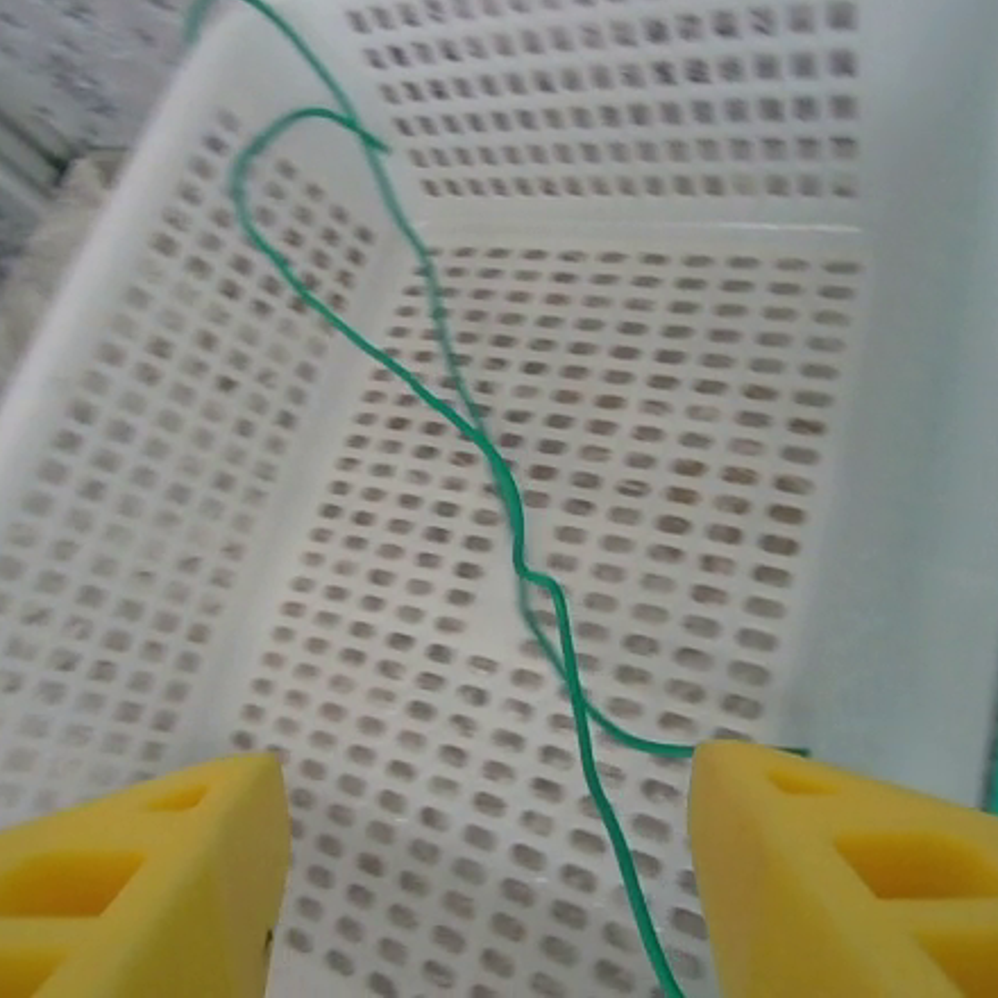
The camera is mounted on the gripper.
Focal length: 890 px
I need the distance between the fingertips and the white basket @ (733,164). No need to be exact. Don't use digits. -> Two hundred forty-seven millimetres
